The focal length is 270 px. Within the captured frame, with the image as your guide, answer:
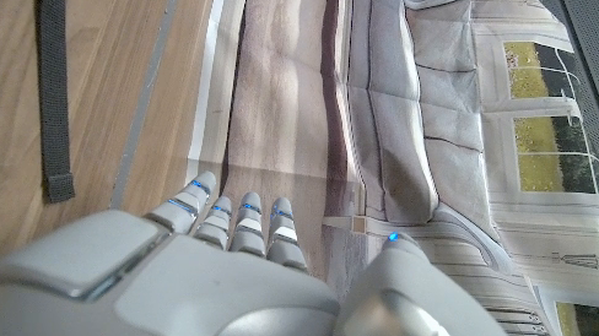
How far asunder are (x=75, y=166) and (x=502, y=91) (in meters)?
0.783

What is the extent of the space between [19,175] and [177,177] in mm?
255

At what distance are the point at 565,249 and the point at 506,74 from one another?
0.366m

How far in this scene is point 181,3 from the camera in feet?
1.112

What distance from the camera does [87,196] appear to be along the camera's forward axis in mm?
186

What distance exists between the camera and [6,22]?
0.122 metres

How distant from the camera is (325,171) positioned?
18.04 inches

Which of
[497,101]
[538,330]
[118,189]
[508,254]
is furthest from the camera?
[497,101]

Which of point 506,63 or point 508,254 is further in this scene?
point 506,63

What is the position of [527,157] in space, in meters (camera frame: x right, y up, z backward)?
(0.475, 0.018, -0.587)

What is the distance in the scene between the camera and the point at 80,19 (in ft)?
0.554

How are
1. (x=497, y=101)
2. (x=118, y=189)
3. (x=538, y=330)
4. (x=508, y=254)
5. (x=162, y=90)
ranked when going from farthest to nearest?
(x=497, y=101), (x=508, y=254), (x=538, y=330), (x=162, y=90), (x=118, y=189)

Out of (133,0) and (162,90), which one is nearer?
(133,0)

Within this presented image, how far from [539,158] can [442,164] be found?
0.209 metres

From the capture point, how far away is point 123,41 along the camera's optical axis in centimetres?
21.9

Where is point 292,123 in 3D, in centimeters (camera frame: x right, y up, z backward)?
(-1.2, 7.0, -47.2)

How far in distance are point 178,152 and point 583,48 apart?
1.837 meters

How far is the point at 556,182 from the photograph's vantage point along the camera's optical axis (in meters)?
0.560

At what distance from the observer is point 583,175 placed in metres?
0.553

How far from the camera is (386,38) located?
669 millimetres

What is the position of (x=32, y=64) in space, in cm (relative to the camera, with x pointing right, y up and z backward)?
(-13.4, 4.8, -13.6)

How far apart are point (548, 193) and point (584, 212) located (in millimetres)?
64

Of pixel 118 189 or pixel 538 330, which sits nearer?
pixel 118 189
